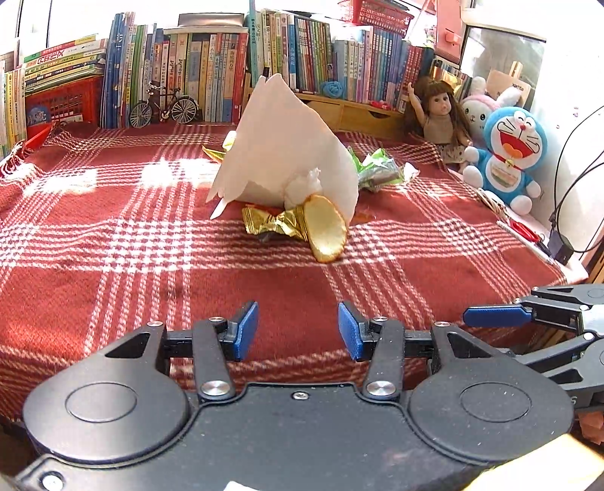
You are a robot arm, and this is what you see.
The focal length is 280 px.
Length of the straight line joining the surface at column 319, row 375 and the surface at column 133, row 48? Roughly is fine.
71 cm
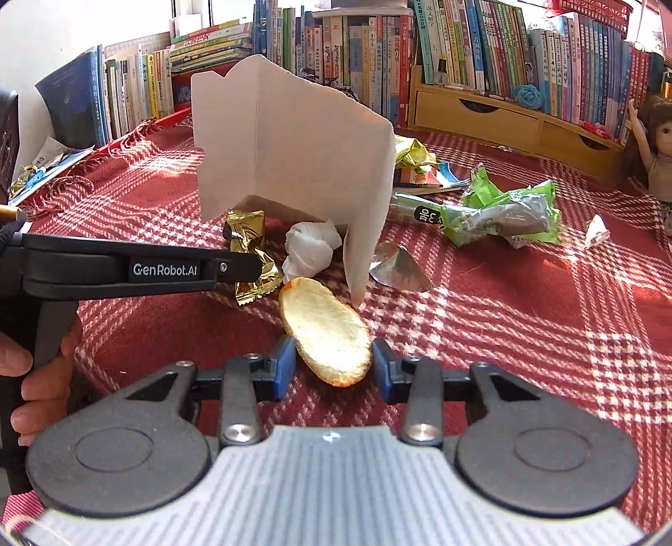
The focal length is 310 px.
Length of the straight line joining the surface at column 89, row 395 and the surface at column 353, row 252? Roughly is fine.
21 cm
